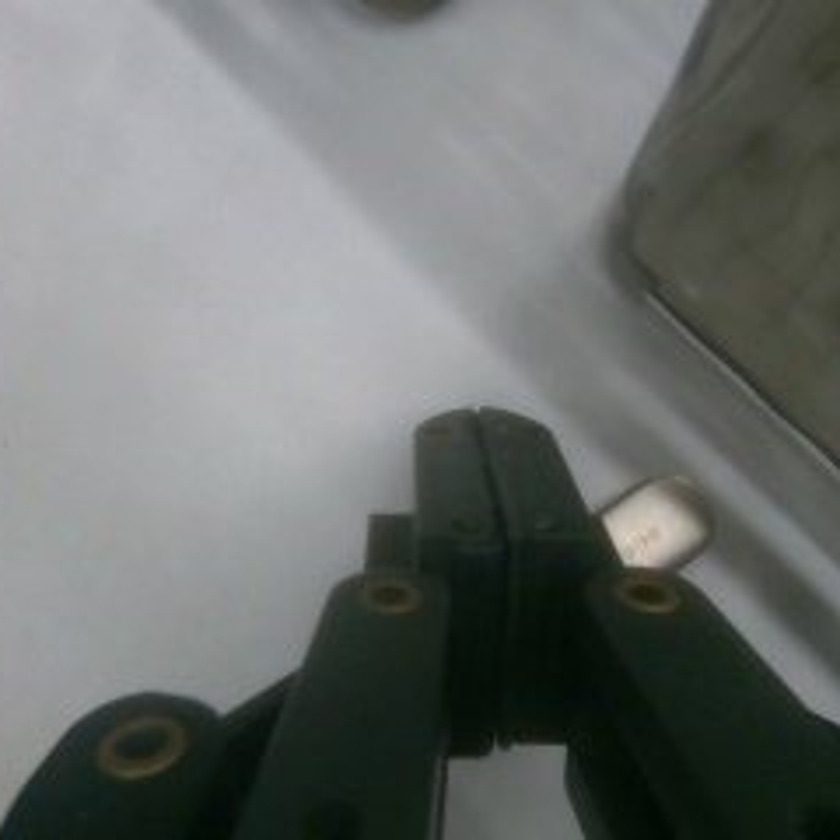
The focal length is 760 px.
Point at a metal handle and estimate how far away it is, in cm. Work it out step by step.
Location: (659, 519)
Edge pixels: (640, 483), (681, 565)
Size in pixels = sqrt((681 - 640)^2 + (565 - 483)^2) = 92 px
True size: about 1.3 cm
Depth = focal length * true size / size in pixels = 760 * 1.3 / 92 = 10.7 cm
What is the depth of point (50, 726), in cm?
10.8
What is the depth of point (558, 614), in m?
0.071
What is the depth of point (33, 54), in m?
0.127
